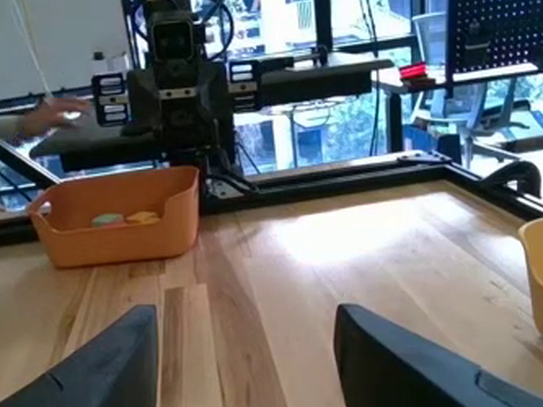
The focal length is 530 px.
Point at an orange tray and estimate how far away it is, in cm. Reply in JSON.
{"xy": [72, 194], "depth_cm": 72.1}
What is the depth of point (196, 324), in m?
0.48
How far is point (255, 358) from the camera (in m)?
0.41
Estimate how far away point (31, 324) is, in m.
0.52
